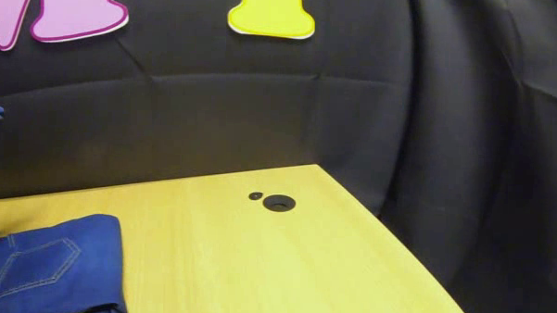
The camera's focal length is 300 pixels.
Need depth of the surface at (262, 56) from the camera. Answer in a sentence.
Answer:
From the lens, the surface at (262, 56) is about 48.0 cm away.
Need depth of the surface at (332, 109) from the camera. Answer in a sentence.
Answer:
From the lens, the surface at (332, 109) is about 57.5 cm away.
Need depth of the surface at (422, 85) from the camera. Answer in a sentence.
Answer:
From the lens, the surface at (422, 85) is about 59.7 cm away.
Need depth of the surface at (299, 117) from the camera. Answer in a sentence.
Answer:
From the lens, the surface at (299, 117) is about 55.8 cm away.
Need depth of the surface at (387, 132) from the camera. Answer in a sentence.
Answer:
From the lens, the surface at (387, 132) is about 64.3 cm away.
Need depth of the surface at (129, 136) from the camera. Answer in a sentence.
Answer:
From the lens, the surface at (129, 136) is about 45.5 cm away.
